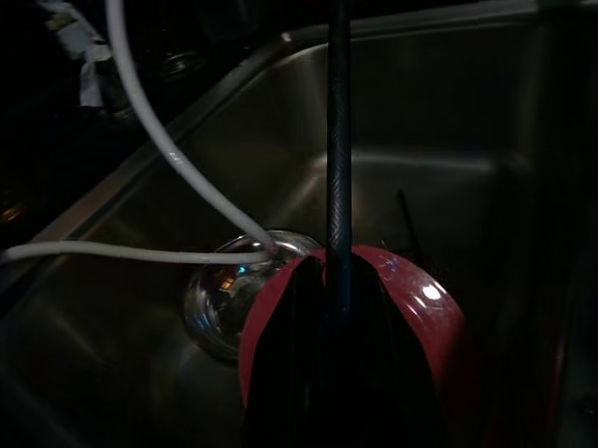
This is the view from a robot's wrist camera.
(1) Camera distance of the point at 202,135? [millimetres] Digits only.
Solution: 425
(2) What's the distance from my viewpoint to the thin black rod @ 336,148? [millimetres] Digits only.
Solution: 91
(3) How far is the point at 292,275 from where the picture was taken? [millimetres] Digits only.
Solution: 94
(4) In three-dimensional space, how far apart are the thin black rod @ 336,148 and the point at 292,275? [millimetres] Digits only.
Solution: 33
